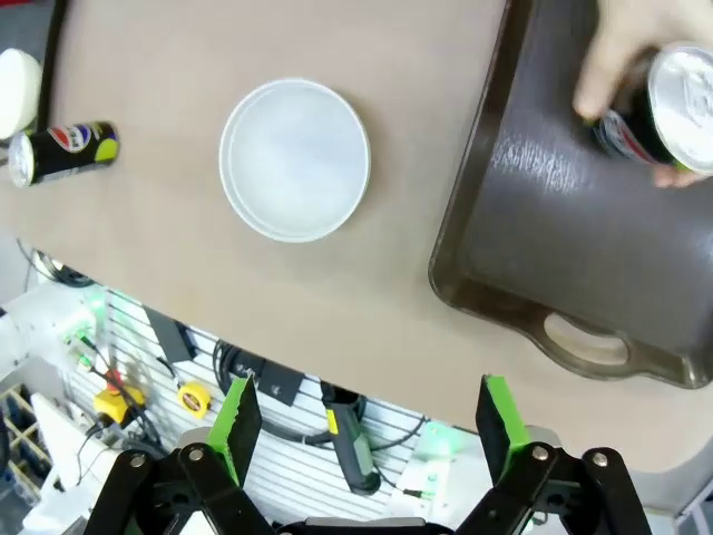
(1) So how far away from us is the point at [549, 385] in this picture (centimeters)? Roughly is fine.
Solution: 32 centimeters.
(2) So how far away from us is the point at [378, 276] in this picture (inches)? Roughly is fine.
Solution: 13 inches.
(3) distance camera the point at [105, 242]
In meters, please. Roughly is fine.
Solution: 0.41 meters.
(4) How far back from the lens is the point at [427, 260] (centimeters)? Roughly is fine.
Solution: 32 centimeters.
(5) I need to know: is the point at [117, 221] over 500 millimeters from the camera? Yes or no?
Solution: No.
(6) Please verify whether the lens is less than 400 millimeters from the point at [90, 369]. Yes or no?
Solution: No.
